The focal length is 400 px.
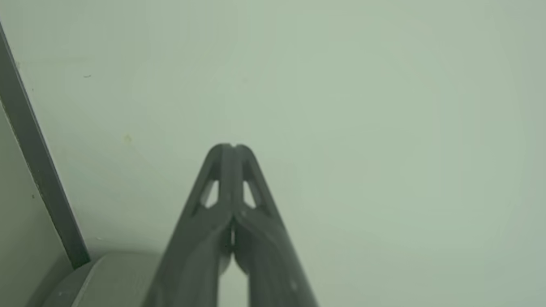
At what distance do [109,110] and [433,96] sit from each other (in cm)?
52.5

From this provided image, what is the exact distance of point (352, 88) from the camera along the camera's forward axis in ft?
2.06

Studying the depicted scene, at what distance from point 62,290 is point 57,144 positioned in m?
0.28

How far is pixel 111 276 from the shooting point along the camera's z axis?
0.73 m

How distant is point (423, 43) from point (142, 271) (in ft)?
2.06

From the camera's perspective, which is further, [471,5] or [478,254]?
[478,254]

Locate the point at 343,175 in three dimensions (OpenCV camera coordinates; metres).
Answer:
(0.123, 0.038, 0.712)

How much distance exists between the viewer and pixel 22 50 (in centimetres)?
59.9

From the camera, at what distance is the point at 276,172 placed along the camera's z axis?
71.0cm

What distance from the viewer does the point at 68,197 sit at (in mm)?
756

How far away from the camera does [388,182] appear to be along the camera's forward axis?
2.348 feet

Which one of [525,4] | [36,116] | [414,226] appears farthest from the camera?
[414,226]

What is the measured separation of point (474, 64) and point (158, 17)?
0.47m

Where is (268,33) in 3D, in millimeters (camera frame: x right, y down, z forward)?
(-7, -178, 586)

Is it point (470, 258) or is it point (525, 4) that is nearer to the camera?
point (525, 4)

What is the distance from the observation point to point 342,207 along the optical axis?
748 mm

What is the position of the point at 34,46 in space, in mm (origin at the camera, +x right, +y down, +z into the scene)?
(-386, -174, 595)

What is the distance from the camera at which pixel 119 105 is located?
649 mm

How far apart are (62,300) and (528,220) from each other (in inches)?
33.46

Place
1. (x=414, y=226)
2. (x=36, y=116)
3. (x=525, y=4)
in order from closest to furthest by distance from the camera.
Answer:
(x=525, y=4)
(x=36, y=116)
(x=414, y=226)

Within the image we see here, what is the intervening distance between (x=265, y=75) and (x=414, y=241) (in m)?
0.43

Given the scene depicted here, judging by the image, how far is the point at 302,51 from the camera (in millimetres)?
599
